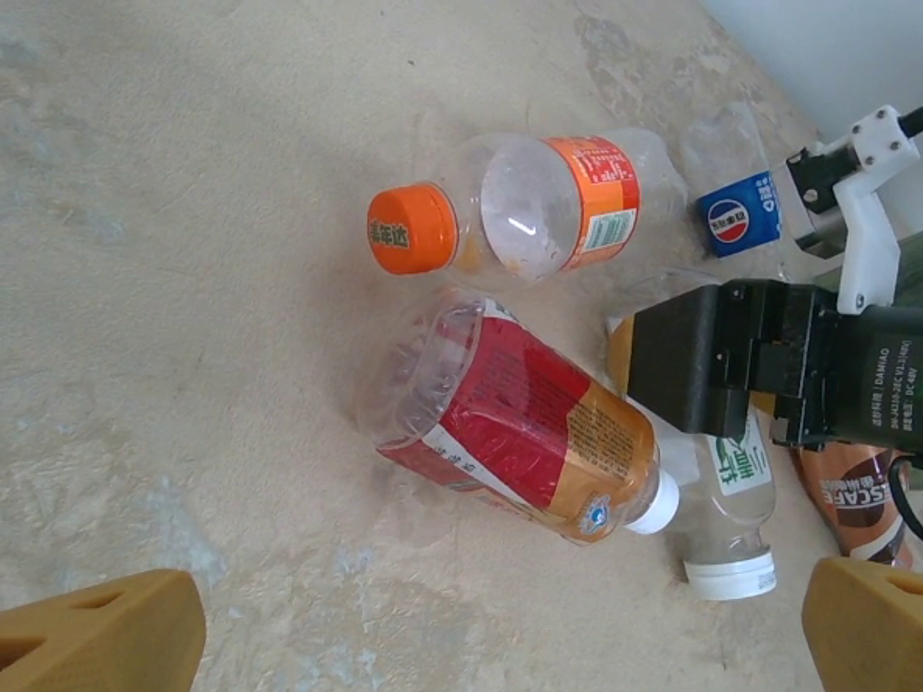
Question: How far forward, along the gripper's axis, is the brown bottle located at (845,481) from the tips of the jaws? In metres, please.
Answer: 0.231 m

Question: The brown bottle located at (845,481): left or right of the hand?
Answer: right

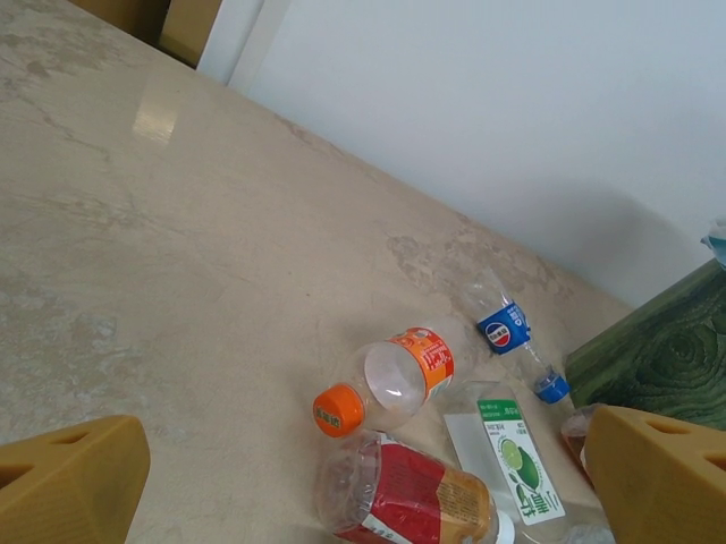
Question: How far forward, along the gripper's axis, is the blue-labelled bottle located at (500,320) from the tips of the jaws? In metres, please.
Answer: 0.325 m

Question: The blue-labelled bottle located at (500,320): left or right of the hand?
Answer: right

